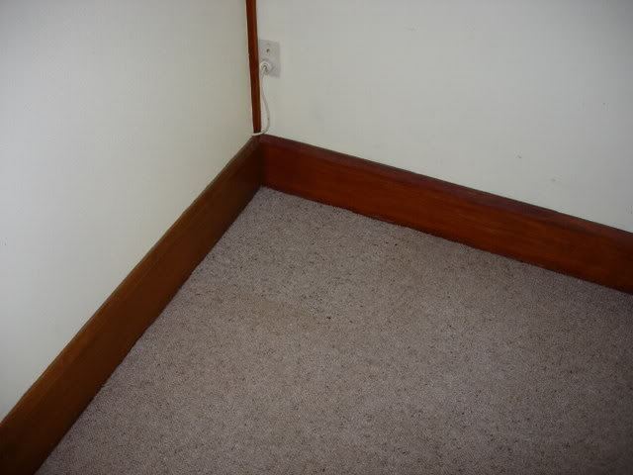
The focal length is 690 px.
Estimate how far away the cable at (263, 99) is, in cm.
210.9
